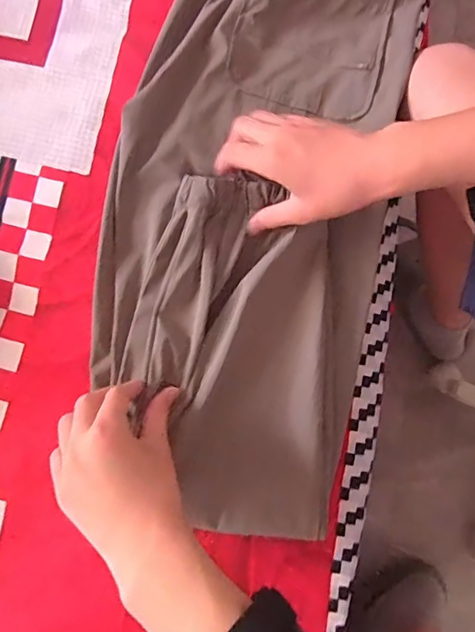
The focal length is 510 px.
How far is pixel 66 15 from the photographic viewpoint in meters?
0.52

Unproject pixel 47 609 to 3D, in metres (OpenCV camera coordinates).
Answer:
(-0.152, 0.236, 0.471)

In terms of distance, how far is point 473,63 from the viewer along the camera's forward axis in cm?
44.0

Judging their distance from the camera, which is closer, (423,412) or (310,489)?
(310,489)

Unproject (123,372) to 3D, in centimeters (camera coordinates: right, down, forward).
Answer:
(-9.8, 4.7, 47.3)

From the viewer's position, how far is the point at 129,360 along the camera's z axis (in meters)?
0.47

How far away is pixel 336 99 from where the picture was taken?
485 mm

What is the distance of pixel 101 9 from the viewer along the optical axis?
0.51 meters

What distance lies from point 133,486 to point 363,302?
27.1 cm

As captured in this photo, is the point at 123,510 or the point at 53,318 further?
the point at 53,318

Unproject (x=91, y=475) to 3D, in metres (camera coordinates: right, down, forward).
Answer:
(-0.096, 0.105, 0.375)

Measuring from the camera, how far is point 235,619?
32.6 cm

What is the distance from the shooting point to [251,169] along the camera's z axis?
0.41m

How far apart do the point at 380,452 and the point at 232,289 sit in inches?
21.90

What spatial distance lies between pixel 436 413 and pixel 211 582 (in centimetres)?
65.5

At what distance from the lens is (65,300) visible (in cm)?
49.6

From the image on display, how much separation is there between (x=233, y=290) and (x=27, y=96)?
0.29m

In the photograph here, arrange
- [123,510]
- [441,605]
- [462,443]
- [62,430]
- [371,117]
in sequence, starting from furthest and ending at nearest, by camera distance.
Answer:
[462,443]
[441,605]
[371,117]
[62,430]
[123,510]

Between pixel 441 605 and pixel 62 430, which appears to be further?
pixel 441 605

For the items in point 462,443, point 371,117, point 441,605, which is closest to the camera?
point 371,117

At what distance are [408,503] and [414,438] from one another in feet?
0.35

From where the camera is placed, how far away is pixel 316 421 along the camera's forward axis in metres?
0.48

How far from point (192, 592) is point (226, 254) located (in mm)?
253
